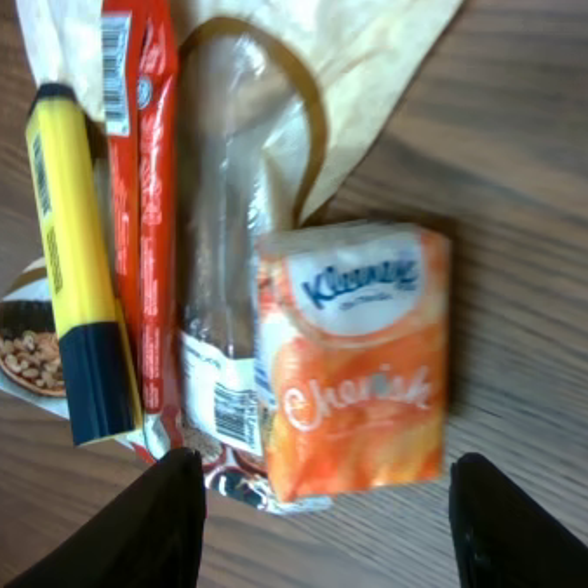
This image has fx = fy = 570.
Query: Could you work out how far sideways the hand must move to line up with the yellow highlighter at (103,399) (millimeters)? Roughly is fine.
Result: left 66 mm
Query: Work out how far the gripper fingertips are from the orange packet at (350,277). [millimeters] Roughly is fine.
Result: 59 mm
Query: how far ahead along the gripper direction is the yellow highlighter at (103,399)
[millimeters] Roughly is fine.
Result: 60 mm
